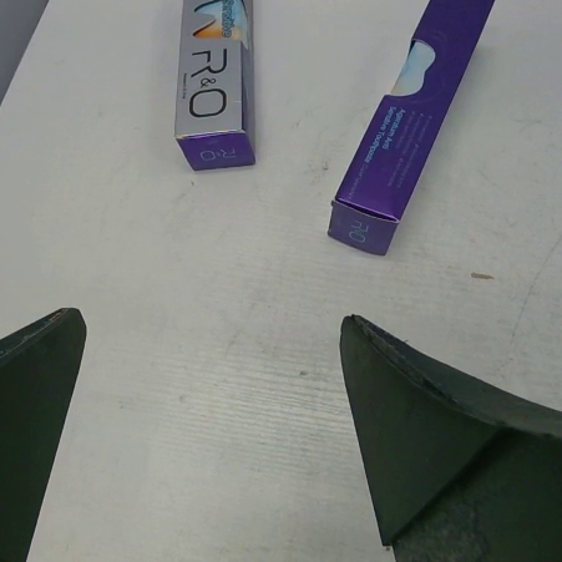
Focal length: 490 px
Question: In the direction the fingers point, how far is the silver carton @ [216, 70] ahead of the jaws (centimetres)?
Answer: 24.5 centimeters

